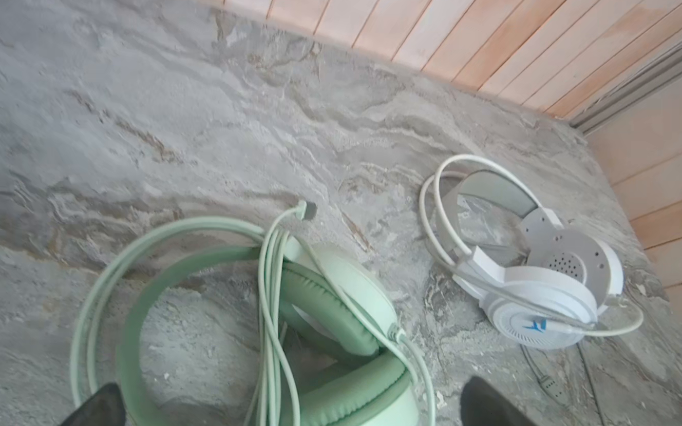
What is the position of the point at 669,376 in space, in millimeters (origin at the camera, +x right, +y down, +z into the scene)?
(450, 210, 559)

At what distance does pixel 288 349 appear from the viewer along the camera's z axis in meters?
0.297

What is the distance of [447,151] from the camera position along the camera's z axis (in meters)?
0.536

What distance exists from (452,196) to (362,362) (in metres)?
0.279

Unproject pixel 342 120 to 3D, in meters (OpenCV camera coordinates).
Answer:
(-0.001, -0.112, 0.452)

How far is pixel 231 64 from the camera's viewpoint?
1.311 ft

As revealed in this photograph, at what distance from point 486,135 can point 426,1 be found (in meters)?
0.221

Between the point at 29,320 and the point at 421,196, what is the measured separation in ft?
1.331

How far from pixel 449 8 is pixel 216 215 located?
47.9 centimetres

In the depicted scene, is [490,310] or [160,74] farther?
[490,310]

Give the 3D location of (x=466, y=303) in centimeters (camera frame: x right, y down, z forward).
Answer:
(13.9, 9.6, 42.5)

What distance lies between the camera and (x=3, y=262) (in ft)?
0.712

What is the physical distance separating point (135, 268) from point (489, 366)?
14.56 inches

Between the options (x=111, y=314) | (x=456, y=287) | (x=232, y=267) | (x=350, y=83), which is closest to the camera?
(x=111, y=314)

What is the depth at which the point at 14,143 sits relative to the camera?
24.8 cm

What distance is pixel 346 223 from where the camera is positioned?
0.386m

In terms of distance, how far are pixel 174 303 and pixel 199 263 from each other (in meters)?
0.050

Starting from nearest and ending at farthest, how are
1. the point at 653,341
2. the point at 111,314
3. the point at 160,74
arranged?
the point at 111,314 < the point at 160,74 < the point at 653,341

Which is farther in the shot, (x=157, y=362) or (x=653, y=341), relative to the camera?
(x=653, y=341)

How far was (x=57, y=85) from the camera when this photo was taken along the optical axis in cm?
28.5

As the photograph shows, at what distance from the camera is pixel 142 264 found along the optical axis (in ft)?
0.865

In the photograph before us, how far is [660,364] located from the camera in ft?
1.844

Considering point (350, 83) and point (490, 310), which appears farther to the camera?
point (350, 83)
